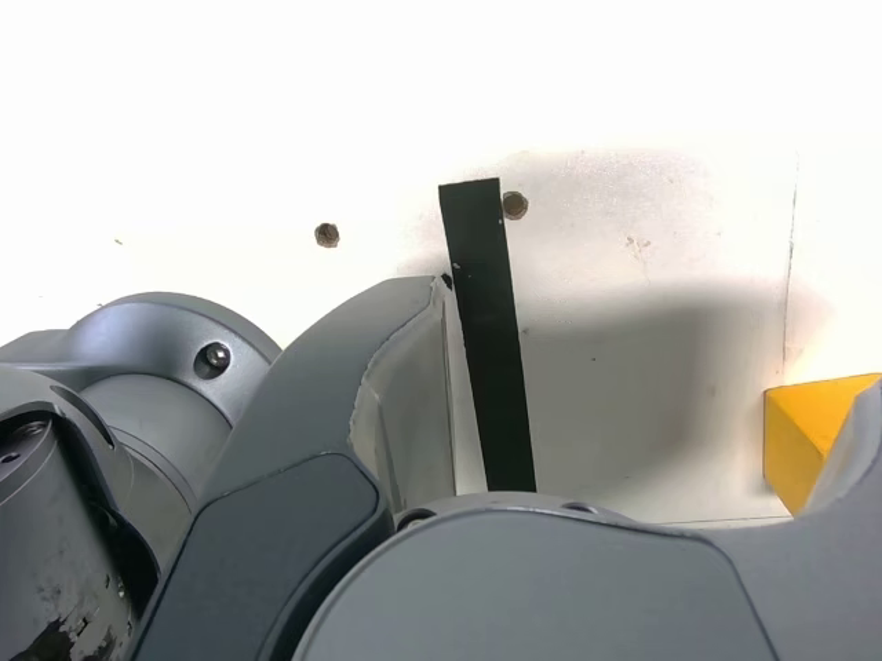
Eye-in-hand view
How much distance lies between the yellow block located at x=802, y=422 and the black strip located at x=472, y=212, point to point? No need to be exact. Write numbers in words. Thirteen centimetres.
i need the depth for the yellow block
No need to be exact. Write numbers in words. Eighteen centimetres.
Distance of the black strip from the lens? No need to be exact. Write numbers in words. Eighteen centimetres.
